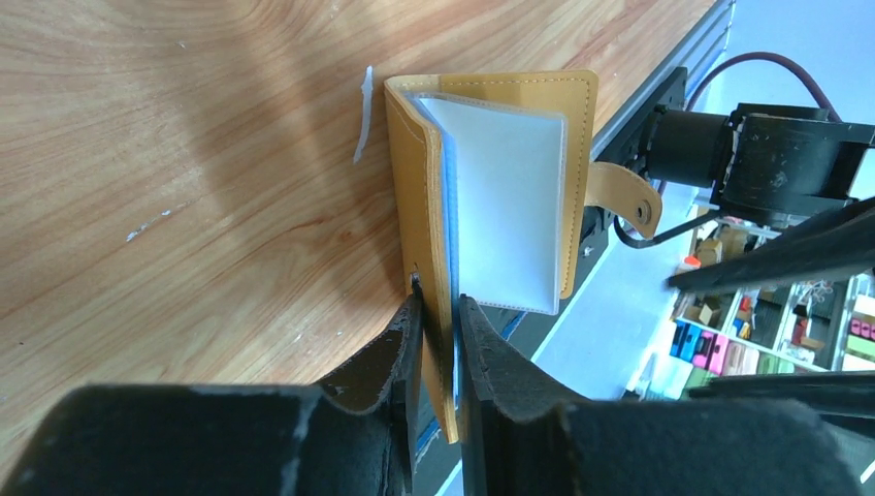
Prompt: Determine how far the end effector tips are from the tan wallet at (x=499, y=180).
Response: About 4.6 centimetres from the tan wallet at (x=499, y=180).

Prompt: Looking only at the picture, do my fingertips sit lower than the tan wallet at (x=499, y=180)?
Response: Yes.

